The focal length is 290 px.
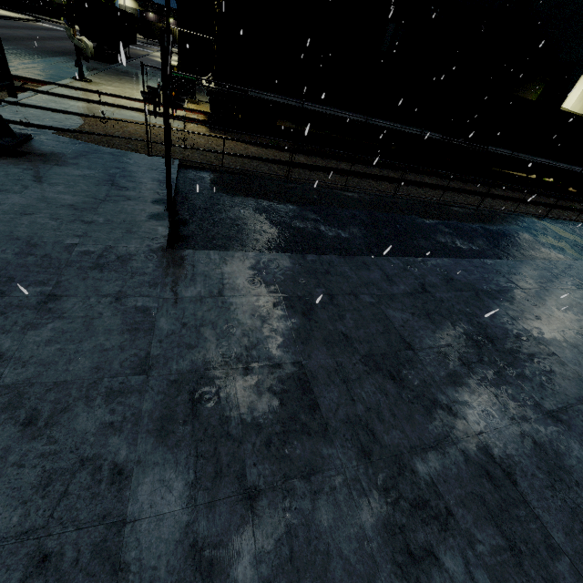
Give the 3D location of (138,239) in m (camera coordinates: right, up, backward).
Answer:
(-2.58, 0.89, -4.93)

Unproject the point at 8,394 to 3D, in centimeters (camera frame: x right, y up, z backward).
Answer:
(-254, -93, -262)

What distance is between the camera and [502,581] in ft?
7.64

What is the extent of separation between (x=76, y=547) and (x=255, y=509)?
4.00ft

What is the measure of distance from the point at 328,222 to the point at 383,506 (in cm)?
655

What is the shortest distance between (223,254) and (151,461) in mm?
3371

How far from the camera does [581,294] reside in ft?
23.5

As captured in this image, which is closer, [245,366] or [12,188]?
[245,366]

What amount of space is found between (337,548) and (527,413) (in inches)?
123

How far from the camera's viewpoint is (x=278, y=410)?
10.0 ft

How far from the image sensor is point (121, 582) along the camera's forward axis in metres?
1.89

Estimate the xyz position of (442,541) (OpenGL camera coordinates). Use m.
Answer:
(1.27, -2.10, -2.45)

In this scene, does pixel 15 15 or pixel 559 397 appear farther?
pixel 15 15

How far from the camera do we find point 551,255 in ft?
33.7

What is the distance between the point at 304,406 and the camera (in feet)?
10.3

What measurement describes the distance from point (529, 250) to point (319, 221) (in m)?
7.95

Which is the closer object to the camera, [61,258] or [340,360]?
[340,360]

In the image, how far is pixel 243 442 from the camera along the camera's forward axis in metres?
2.73

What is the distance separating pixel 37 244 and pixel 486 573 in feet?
20.8

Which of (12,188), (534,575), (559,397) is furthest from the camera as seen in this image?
(12,188)

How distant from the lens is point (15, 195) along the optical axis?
514 centimetres

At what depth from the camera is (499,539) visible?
8.39ft

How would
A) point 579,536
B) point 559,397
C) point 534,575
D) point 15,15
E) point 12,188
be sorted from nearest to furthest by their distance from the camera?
point 534,575 → point 579,536 → point 559,397 → point 12,188 → point 15,15
